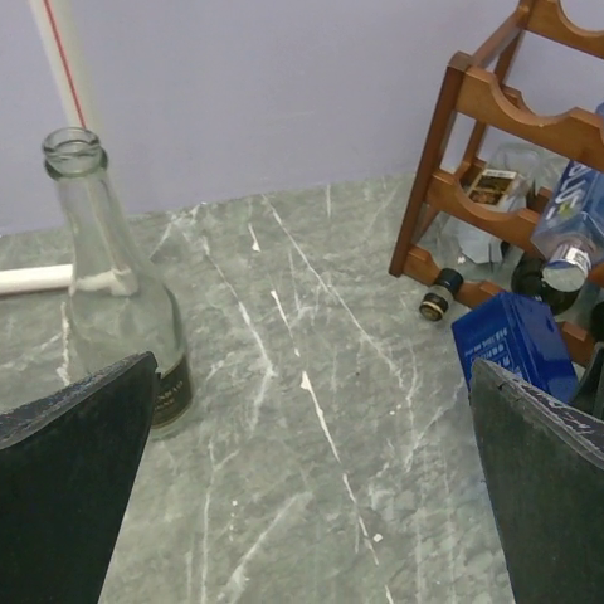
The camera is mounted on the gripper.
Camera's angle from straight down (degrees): 38
